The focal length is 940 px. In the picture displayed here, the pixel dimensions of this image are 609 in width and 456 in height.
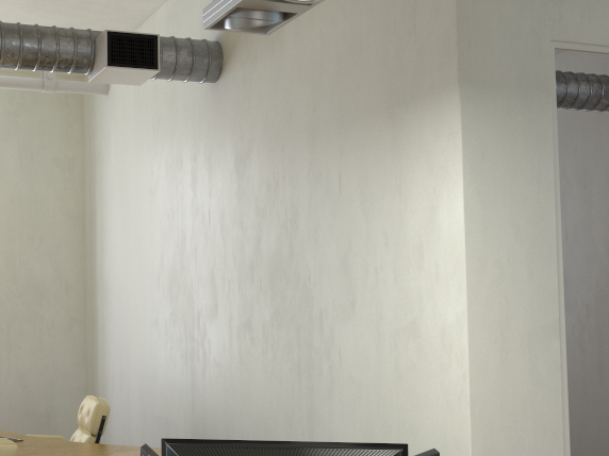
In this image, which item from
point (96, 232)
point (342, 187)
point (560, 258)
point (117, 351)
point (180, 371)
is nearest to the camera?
point (560, 258)

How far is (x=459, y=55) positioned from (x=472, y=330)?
1296 millimetres

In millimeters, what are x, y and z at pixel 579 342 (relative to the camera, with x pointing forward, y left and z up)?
(10474, -2873, -1226)

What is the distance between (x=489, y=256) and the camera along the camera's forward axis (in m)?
4.63

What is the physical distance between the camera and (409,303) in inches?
195

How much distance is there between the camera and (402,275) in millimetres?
5004

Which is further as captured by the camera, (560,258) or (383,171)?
(383,171)

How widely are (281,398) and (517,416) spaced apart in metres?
1.95

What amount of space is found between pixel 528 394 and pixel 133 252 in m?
5.18

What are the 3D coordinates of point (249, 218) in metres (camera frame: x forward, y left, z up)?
(6.69, 0.39, 0.07)

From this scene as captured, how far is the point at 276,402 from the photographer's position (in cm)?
626

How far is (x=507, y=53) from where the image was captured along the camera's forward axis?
4778mm

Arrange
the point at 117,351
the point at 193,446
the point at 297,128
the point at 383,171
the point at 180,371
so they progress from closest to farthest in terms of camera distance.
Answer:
1. the point at 193,446
2. the point at 383,171
3. the point at 297,128
4. the point at 180,371
5. the point at 117,351

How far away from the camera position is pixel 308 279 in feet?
19.4

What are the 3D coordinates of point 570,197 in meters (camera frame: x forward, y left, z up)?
(10.66, -2.80, 0.32)

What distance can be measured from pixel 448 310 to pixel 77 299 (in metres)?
6.78

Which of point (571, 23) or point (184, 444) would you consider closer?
point (184, 444)

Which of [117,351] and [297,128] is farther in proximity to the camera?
[117,351]

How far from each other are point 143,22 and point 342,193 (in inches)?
163

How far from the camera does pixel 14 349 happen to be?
33.4 ft

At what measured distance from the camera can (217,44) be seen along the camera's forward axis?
23.6ft

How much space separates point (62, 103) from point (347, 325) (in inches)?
251

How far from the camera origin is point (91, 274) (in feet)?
34.2
